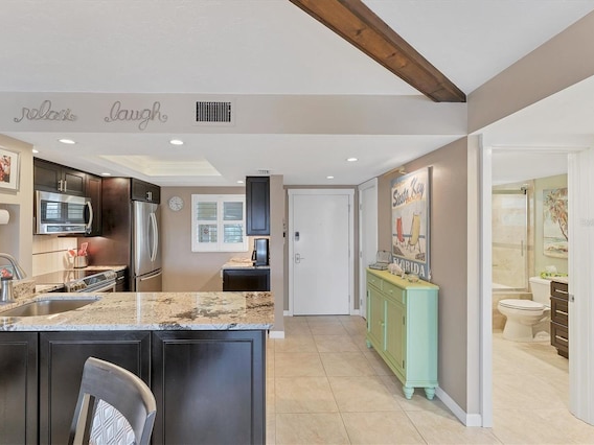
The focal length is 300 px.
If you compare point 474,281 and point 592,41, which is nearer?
point 592,41

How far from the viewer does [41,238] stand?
11.0 feet

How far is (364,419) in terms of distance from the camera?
2318 millimetres

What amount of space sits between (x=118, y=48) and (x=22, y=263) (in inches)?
72.2

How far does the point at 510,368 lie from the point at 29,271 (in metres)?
4.59

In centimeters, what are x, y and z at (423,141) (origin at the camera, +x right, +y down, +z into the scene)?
(97, -63, 238)

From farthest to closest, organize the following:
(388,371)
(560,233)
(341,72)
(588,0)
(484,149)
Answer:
(560,233) → (388,371) → (484,149) → (341,72) → (588,0)

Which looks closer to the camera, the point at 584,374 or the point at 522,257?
the point at 584,374

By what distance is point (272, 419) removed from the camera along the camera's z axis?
7.51 ft

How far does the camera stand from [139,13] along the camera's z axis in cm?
130

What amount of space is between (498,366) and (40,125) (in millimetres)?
4667

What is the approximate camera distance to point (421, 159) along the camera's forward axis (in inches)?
114

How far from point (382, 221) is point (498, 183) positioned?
193 centimetres

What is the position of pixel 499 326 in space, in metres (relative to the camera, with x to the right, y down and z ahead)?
(2.79, 1.44, 4.28)

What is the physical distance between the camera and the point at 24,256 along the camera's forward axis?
2.23 metres

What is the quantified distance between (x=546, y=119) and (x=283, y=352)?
10.3 feet

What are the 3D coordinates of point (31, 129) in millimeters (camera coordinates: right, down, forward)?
(-1854, -654, 2010)

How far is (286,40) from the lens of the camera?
1.51 metres

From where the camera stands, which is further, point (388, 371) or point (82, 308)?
point (388, 371)

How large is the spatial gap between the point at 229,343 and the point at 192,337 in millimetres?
204

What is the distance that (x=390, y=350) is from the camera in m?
2.92

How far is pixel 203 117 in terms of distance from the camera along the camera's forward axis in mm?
2092

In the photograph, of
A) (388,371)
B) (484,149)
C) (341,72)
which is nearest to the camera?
(341,72)
